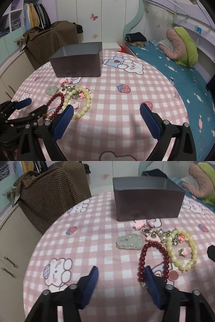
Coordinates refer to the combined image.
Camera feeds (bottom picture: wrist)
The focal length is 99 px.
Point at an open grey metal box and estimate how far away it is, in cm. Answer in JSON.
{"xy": [147, 208], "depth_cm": 17.7}
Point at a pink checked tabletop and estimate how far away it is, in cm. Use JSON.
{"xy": [89, 248], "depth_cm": 15.9}
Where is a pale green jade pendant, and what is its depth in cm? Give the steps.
Pixel: (130, 242)
Endpoints: (116, 240), (144, 242)
Size in pixels = sqrt((144 - 116)^2 + (242 - 240)^2) = 28 px
True size ≈ 4.4 cm
Depth = focal length * true size / size in pixels = 99 * 4.4 / 28 = 15.6 cm
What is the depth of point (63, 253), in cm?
15.4
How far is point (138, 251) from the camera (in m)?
0.150
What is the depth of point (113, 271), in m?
0.131
